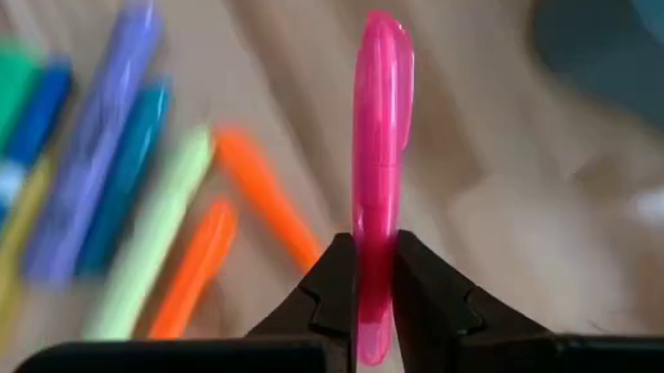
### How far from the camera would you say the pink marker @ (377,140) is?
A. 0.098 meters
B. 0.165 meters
A

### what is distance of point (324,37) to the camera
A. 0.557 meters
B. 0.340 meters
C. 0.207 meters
C

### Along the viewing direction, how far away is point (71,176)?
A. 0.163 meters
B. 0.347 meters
A

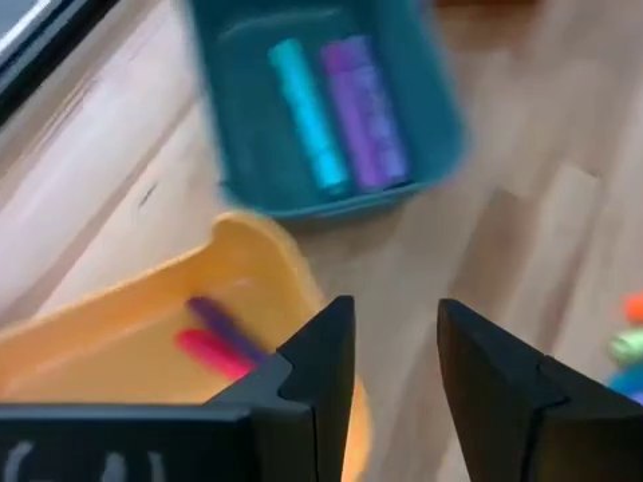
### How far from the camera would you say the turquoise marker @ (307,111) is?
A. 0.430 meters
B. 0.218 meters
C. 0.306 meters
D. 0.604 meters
C

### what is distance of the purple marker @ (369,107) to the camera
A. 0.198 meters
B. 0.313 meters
B

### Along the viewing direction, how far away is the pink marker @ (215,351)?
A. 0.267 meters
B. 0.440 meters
A

